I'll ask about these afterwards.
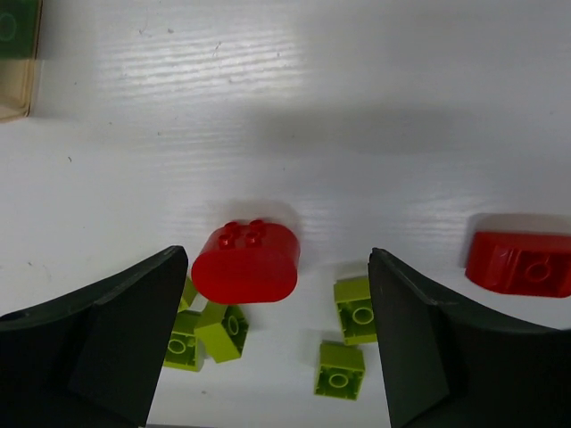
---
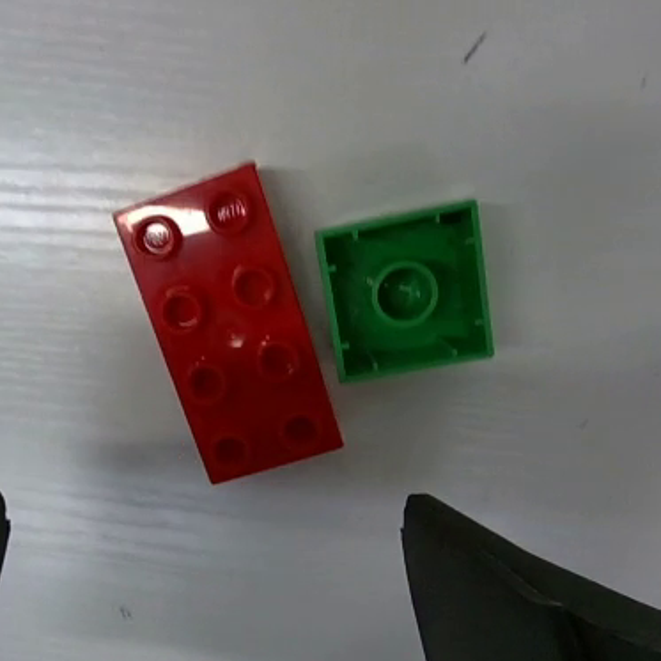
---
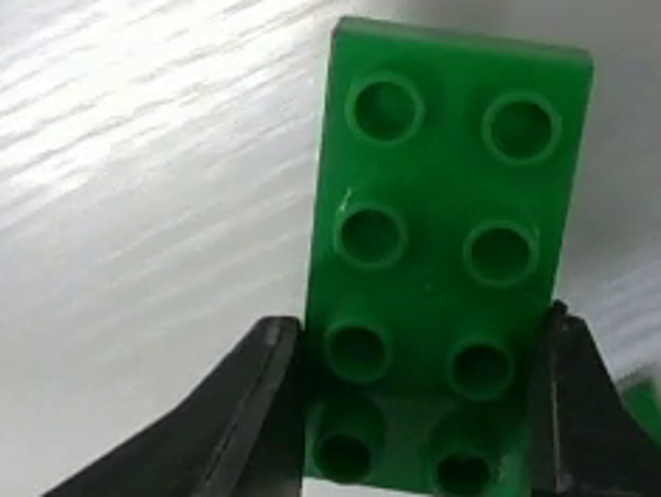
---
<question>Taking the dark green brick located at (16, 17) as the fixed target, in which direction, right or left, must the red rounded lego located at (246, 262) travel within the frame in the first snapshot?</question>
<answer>Left.</answer>
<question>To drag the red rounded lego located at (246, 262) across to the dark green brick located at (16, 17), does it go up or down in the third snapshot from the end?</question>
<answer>Up.</answer>
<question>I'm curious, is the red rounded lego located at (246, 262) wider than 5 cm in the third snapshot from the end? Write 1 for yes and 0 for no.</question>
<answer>1</answer>
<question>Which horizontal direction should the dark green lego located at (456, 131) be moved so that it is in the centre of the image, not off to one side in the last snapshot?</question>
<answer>Left.</answer>
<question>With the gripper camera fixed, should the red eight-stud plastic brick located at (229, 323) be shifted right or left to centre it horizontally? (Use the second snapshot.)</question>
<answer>Right.</answer>
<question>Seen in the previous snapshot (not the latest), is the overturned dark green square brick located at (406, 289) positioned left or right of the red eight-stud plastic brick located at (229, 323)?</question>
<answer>Right.</answer>
